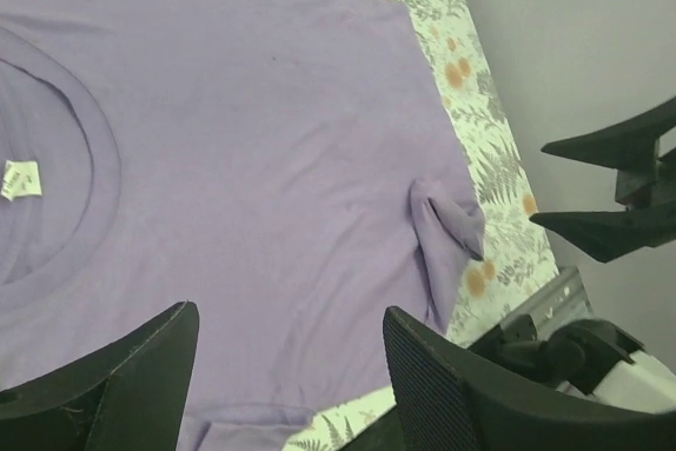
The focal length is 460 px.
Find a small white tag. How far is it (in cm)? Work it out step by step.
Position in the image: (21, 180)
Opposite edges: (2, 181), (38, 176)
Size in the image = √((38 − 2)² + (181 − 176)²) = 36 px
Real size ≈ 2.3 cm
Depth = focal length × real size / size in the image = 460 × 2.3 / 36 = 29.4 cm
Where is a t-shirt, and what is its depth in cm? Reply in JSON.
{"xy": [238, 136], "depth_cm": 42.9}
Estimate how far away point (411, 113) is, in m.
0.589
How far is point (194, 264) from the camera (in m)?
0.383
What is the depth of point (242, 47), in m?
0.452
